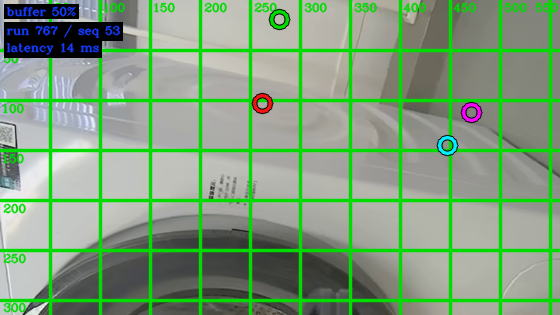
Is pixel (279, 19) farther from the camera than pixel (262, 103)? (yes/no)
yes
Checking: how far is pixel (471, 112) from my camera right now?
Maybe 940 mm.
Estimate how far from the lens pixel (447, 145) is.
596 mm from the camera.
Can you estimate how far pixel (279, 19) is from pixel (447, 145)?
Looks like 651 mm.
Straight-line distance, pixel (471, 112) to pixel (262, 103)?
Looks like 532 mm.
